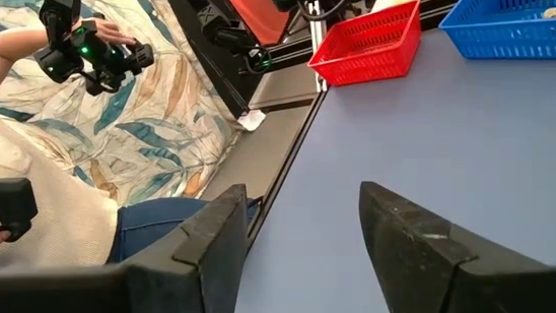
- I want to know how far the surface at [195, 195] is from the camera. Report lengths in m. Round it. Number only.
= 2.0
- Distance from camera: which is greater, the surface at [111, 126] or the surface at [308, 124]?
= surface at [111, 126]
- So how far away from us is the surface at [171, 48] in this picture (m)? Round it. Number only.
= 1.8
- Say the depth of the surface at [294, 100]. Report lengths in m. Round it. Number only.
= 2.1
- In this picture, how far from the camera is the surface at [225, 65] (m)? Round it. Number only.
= 2.1
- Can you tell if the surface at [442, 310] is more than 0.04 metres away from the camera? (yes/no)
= Yes
